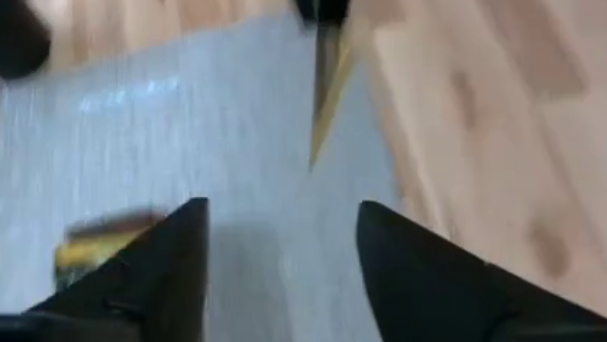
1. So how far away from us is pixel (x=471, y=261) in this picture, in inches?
3.2 inches.
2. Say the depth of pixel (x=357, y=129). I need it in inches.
14.8 inches.
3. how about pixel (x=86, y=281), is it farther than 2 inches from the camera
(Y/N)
Y.
